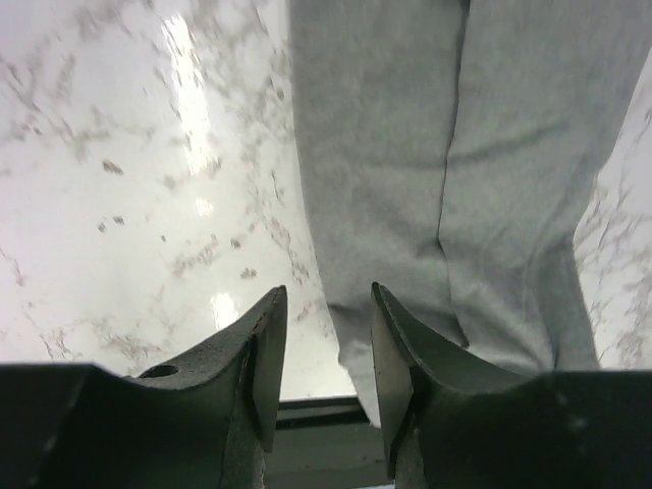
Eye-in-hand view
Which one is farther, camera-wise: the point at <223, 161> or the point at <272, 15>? point at <223, 161>
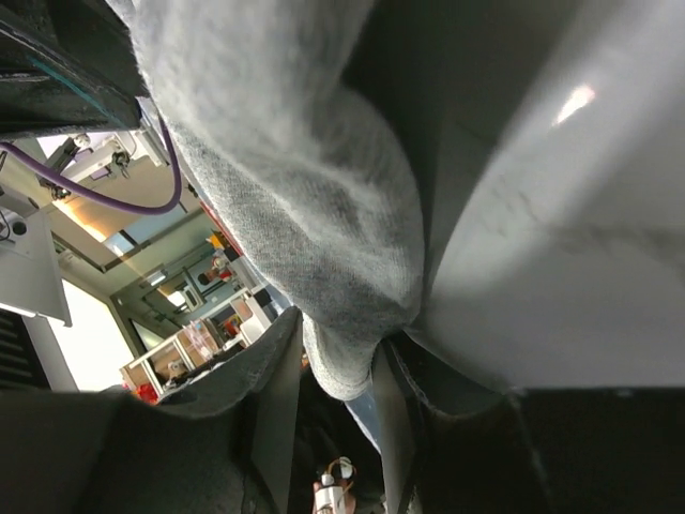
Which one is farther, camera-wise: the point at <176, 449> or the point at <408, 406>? point at <408, 406>
